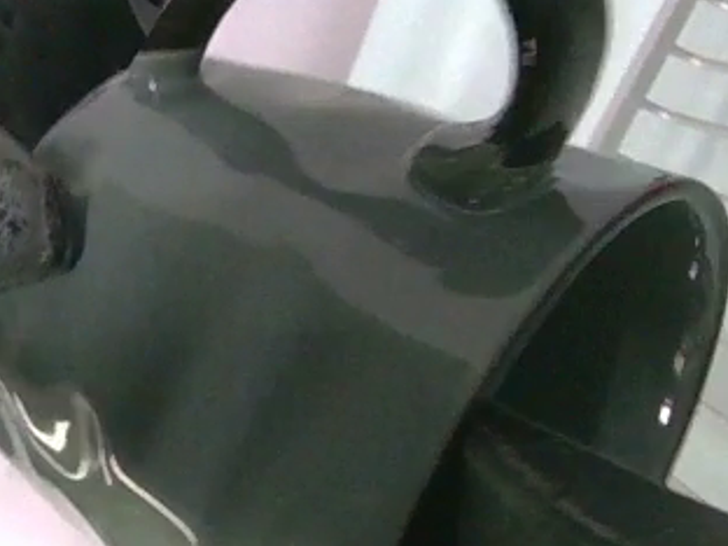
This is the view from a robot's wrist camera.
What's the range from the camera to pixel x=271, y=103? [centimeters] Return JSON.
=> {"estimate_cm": 13.7}
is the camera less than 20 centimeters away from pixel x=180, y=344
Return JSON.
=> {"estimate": true}
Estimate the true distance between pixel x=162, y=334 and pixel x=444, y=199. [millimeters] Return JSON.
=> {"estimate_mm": 38}
